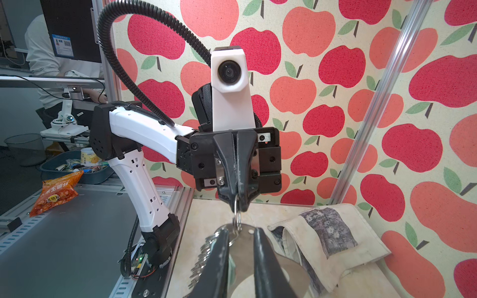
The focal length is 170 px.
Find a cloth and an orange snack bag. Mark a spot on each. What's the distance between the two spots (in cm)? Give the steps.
Cloth: pixel (327, 238), depth ≈ 58.6 cm
Orange snack bag: pixel (58, 193), depth ≈ 60.7 cm
Difference across the image ≈ 97.7 cm
Depth difference = 60.7 − 58.6 = 2.1 cm
Total distance = √(difference across the image² + depth difference²) = √(97.7² + 2.1²) = 97.7 cm
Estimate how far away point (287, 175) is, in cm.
81.2
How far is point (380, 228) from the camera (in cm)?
63.9
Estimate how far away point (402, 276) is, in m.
0.551
